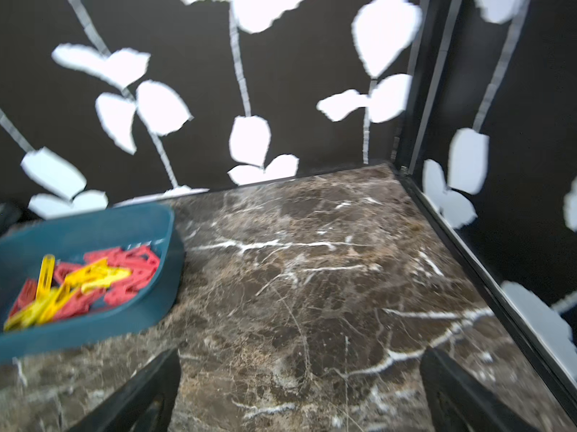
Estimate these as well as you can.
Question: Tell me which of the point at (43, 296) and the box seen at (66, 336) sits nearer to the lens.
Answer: The box seen at (66, 336)

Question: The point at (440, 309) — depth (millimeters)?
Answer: ~271 millimeters

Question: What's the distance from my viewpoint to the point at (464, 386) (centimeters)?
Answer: ~6.9 centimeters

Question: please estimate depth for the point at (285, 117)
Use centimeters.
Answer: ~44.1 centimeters

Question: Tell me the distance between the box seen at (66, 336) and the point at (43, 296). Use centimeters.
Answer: ~10.3 centimeters

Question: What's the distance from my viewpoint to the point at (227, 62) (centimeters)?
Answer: ~38.2 centimeters

